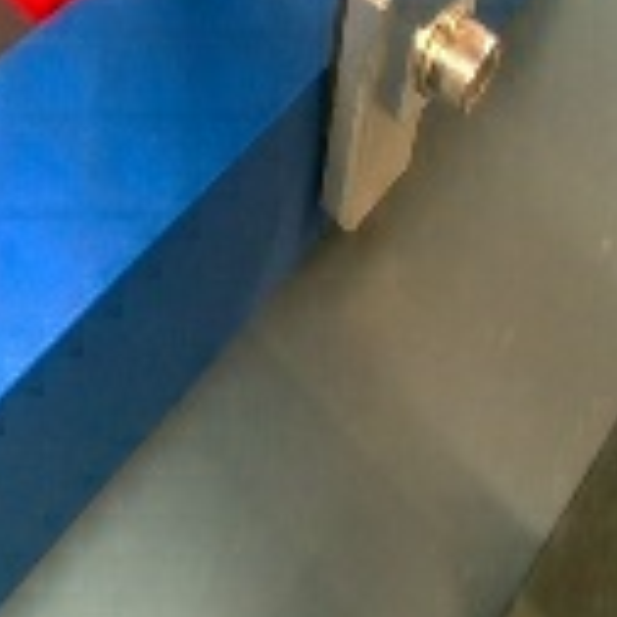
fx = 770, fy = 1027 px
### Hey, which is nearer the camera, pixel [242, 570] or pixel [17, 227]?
pixel [17, 227]

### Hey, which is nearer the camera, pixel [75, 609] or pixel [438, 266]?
pixel [75, 609]

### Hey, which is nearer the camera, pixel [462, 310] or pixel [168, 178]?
pixel [168, 178]

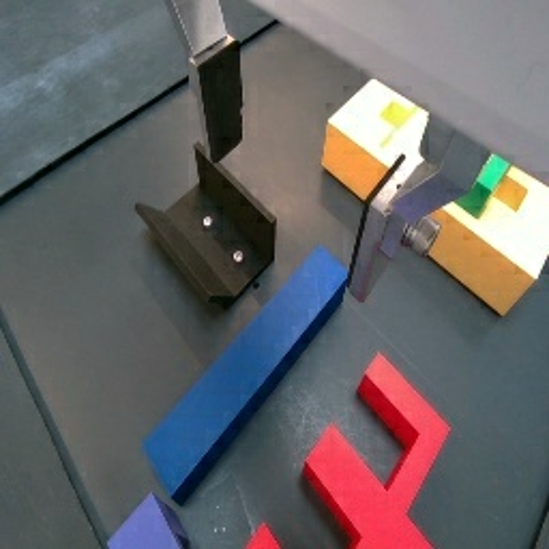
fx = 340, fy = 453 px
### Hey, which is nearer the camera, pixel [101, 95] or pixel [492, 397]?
pixel [492, 397]

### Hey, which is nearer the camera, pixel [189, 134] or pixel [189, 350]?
pixel [189, 350]

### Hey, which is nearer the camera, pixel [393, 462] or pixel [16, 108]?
pixel [393, 462]

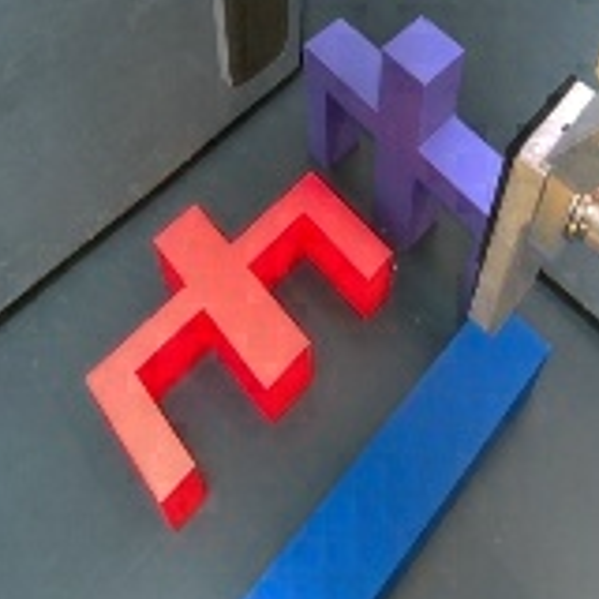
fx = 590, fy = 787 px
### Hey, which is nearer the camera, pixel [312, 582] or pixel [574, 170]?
pixel [574, 170]

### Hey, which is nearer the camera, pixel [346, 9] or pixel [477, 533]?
pixel [477, 533]

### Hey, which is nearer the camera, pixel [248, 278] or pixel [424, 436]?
pixel [424, 436]

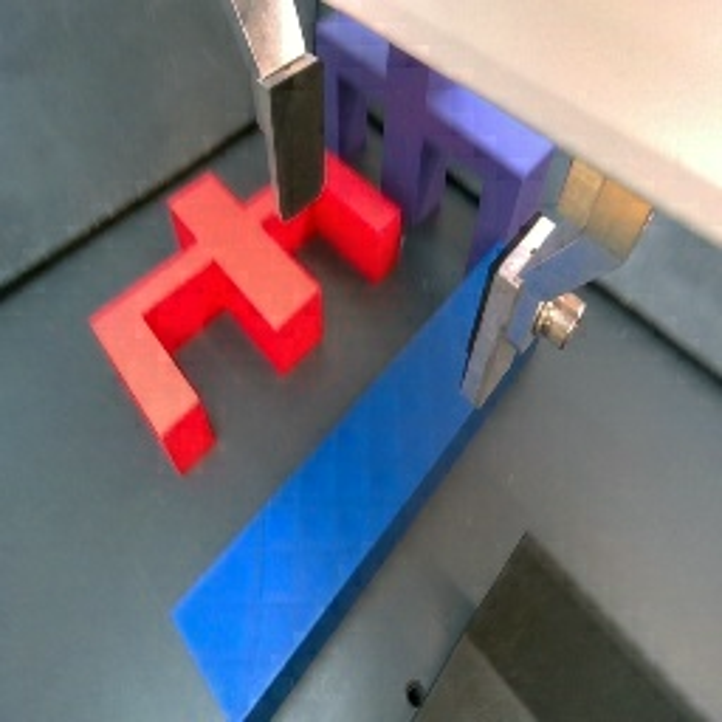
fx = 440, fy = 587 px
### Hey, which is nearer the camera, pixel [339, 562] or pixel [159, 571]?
pixel [339, 562]

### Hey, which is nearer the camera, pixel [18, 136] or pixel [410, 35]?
pixel [410, 35]

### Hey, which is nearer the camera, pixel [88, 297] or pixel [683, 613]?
pixel [683, 613]

